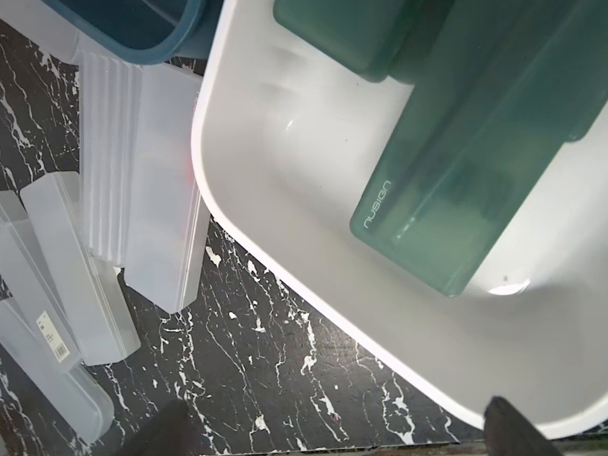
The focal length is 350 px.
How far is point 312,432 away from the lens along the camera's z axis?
0.319 m

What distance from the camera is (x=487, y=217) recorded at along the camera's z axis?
6.04 inches

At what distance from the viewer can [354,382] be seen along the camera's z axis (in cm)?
28.6

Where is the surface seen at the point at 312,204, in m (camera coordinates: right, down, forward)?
(0.007, -0.015, 0.242)

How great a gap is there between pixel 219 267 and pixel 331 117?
169mm

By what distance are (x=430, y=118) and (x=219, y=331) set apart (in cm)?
27.4

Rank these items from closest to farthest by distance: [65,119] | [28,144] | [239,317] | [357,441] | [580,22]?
[580,22] → [357,441] → [239,317] → [65,119] → [28,144]

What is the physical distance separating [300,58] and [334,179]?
7.7cm

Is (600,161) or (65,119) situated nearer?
(600,161)

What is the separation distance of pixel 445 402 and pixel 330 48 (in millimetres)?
175

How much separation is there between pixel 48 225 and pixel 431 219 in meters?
0.410

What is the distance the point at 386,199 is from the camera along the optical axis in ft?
0.575

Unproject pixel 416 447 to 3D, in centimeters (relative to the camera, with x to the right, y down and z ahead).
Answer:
(9.1, 16.3, 27.4)

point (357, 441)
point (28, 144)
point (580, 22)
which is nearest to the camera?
point (580, 22)

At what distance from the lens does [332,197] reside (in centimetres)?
24.6

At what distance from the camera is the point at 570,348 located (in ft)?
0.536

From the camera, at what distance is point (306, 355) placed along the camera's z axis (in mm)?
303

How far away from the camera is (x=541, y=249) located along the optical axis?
0.192 meters

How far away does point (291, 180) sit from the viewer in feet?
0.816

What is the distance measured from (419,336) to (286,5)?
180mm

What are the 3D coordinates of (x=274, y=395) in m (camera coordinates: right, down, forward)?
(-0.026, 0.145, 0.332)

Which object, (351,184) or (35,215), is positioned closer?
(351,184)

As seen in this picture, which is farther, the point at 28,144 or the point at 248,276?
the point at 28,144
